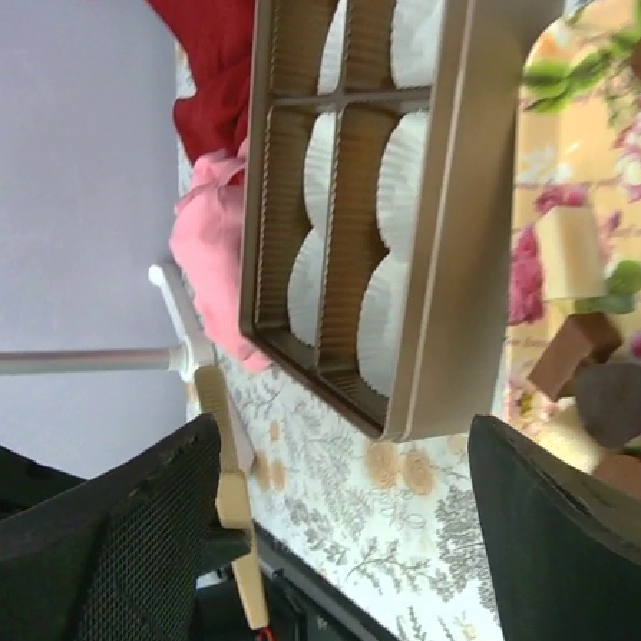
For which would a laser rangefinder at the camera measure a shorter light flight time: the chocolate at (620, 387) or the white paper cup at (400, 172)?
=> The chocolate
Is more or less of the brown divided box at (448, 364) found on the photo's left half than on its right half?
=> Less
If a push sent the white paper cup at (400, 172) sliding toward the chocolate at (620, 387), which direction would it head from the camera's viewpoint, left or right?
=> Right
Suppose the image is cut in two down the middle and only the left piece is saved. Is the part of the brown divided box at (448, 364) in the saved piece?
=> No
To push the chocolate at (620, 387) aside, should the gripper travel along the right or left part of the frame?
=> Right
